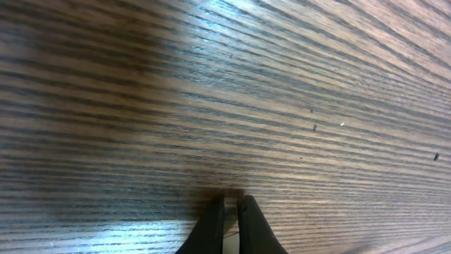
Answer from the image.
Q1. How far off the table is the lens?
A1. Roughly 0.073 metres

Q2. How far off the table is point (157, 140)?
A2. Roughly 0.000 metres

